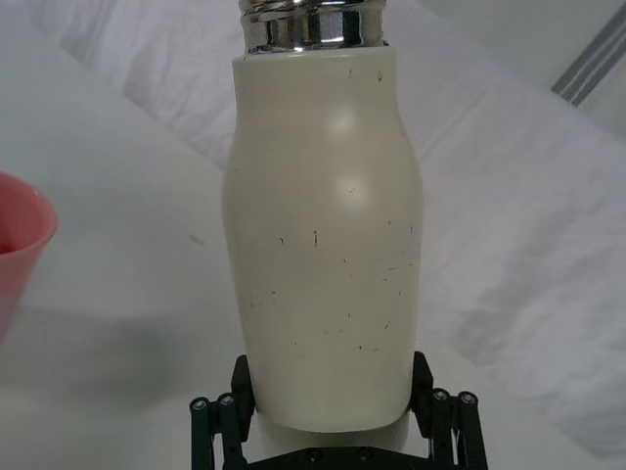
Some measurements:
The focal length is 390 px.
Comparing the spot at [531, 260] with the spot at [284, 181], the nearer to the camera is the spot at [284, 181].
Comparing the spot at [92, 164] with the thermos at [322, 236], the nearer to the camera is the thermos at [322, 236].
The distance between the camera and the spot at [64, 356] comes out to 22.4 centimetres.
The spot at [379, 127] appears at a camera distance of 10.5 centimetres.
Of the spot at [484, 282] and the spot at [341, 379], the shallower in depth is the spot at [341, 379].
